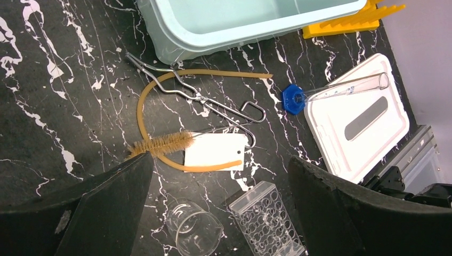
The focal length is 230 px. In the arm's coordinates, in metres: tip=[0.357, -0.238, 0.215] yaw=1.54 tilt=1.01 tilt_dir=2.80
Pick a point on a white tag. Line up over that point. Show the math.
White tag: pixel (217, 149)
Going straight down, the gripper lands at: (162, 150)
Error right in the image ~ 0.086 m
Error up in the image ~ 0.001 m
Image right, in the arm's axes = (cos(yaw), sin(yaw)) = (cos(1.54), sin(1.54)) = (0.031, 1.000)
Image up, in the arm's axes = (-sin(yaw), cos(yaw)) = (-1.000, 0.031)
Move = error right * image right + error up * image up = 0.086 * (0.031, 1.000) + 0.001 * (-1.000, 0.031) = (0.002, 0.086) m
Target = tip + move = (0.357, -0.238) + (0.002, 0.086) = (0.359, -0.152) m
Length of the move = sqrt(0.002**2 + 0.086**2) = 0.086 m
Lined up before the move (within 0.02 m)? 0.086 >= 0.02, so no
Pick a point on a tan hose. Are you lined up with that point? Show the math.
Tan hose: pixel (193, 169)
Going straight down, the gripper lands at: (162, 150)
Error right in the image ~ 0.048 m
Error up in the image ~ -0.029 m
Image right, in the arm's axes = (cos(yaw), sin(yaw)) = (cos(1.54), sin(1.54)) = (0.031, 1.000)
Image up, in the arm's axes = (-sin(yaw), cos(yaw)) = (-1.000, 0.031)
Move = error right * image right + error up * image up = 0.048 * (0.031, 1.000) + (-0.029) * (-1.000, 0.031) = (0.030, 0.047) m
Target = tip + move = (0.357, -0.238) + (0.030, 0.047) = (0.387, -0.191) m
Length of the move = sqrt(0.030**2 + 0.047**2) = 0.056 m
Lined up (within 0.02 m)? 0.056 >= 0.02, so no
